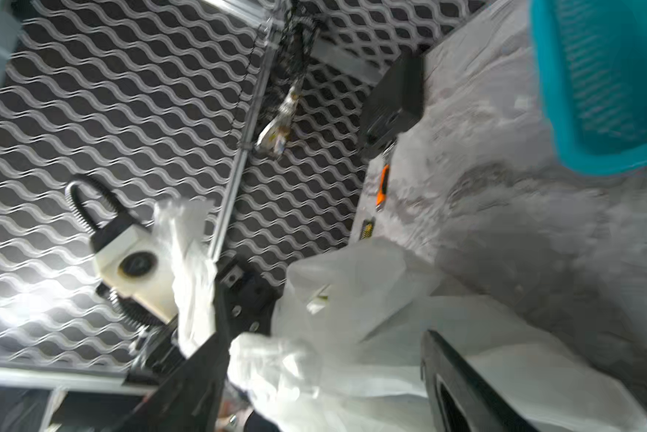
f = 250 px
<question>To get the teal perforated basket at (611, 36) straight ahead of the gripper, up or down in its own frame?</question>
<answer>To aim directly at the teal perforated basket at (611, 36), the end effector must shift, in its own frame, up.</answer>
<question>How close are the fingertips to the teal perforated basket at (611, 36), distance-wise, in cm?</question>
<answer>The fingertips are 41.0 centimeters from the teal perforated basket at (611, 36).</answer>
